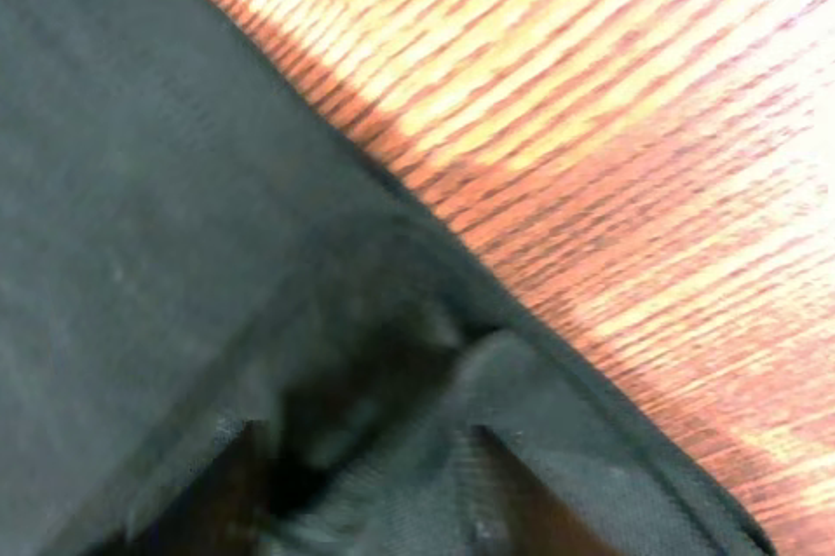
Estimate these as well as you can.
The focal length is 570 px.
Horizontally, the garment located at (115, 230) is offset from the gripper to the left.
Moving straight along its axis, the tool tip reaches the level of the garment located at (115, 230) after 3.0 cm.
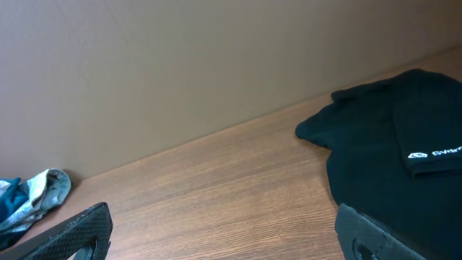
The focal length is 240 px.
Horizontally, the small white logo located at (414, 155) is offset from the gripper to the right.
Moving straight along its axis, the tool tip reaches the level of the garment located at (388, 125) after 28.6 cm.
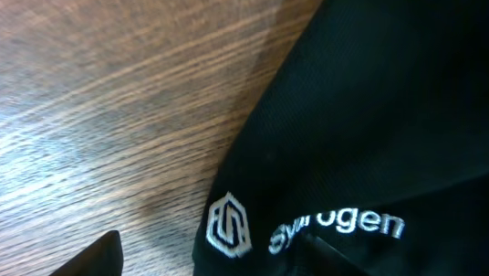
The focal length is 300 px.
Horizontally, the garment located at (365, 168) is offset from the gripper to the right.
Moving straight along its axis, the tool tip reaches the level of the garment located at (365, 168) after 0.9 cm.
